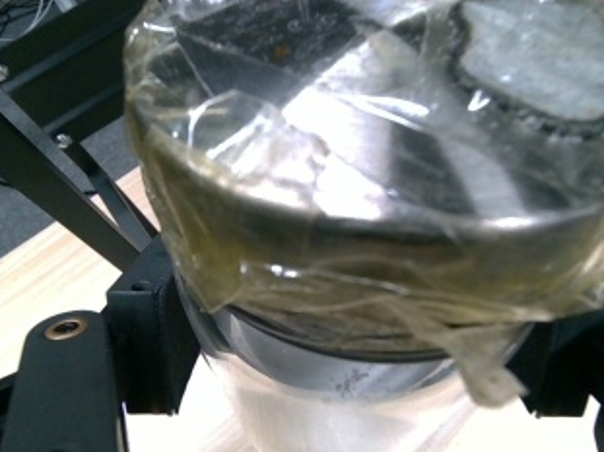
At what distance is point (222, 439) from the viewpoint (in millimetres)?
348

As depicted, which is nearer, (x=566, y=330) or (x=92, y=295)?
(x=566, y=330)

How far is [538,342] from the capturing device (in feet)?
0.24

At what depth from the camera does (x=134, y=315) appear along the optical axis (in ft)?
0.24

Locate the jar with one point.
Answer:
(397, 187)

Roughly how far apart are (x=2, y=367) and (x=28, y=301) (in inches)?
2.35

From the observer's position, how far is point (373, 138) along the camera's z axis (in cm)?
5.5

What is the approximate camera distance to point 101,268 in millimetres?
403

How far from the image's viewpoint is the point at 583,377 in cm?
7.5

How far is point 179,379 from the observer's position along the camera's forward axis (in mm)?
81

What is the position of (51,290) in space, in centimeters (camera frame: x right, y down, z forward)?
(-23.7, 6.1, 39.8)

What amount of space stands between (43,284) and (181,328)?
1.280 ft

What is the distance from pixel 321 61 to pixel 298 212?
26 millimetres

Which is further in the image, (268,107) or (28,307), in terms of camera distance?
(28,307)

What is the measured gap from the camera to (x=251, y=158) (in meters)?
0.05

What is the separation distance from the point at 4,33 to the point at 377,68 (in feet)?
6.65

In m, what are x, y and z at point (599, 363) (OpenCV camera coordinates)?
(0.051, 0.024, 0.071)

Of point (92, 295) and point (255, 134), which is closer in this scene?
point (255, 134)
